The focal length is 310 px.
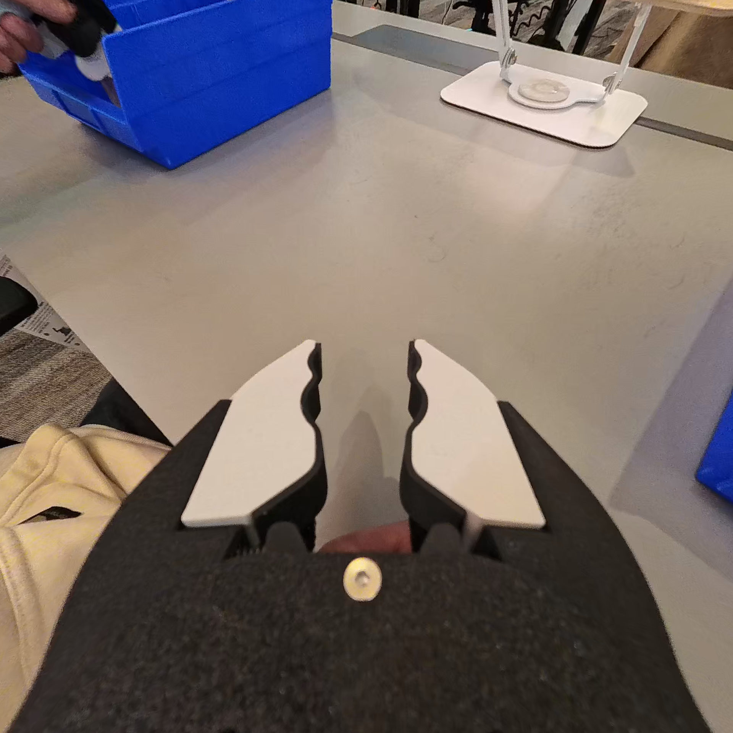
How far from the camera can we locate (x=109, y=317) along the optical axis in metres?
0.228

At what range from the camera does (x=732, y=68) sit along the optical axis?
0.894 metres

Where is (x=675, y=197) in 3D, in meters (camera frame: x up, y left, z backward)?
(0.162, -0.296, -0.295)

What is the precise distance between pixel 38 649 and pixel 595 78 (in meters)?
0.789

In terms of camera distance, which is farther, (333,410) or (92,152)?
(92,152)

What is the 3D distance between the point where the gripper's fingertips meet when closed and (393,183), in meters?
0.248

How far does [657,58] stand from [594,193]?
3.574 ft

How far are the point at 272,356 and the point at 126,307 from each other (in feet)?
0.410

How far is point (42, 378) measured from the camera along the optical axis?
1032 millimetres

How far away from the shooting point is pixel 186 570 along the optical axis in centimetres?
5.4

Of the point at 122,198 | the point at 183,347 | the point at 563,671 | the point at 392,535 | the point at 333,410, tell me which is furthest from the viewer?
the point at 122,198

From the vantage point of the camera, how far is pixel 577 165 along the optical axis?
0.326 metres

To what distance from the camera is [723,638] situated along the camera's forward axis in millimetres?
134

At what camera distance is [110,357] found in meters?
0.211

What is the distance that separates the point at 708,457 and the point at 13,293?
0.545 metres

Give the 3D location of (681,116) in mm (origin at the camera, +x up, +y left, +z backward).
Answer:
(307, -387, -377)

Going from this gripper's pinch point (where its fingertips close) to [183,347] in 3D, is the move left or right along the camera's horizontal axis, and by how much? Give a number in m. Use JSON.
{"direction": "left", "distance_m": 0.127}

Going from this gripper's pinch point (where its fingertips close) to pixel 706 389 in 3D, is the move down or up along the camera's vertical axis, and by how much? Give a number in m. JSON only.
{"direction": "down", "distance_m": 0.024}

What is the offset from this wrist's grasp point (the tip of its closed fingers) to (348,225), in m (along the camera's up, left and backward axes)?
(0.120, 0.016, -0.138)

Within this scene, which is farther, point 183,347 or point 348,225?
point 348,225

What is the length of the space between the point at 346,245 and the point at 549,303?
0.170 m

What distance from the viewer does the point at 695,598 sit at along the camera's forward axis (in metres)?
0.141

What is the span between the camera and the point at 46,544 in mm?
171

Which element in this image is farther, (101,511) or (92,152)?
(92,152)

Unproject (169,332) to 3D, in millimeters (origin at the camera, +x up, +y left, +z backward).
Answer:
(24, 142, -221)

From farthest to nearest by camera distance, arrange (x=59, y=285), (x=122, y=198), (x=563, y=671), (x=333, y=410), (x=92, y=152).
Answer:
1. (x=92, y=152)
2. (x=122, y=198)
3. (x=59, y=285)
4. (x=333, y=410)
5. (x=563, y=671)

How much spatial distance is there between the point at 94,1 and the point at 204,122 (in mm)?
112
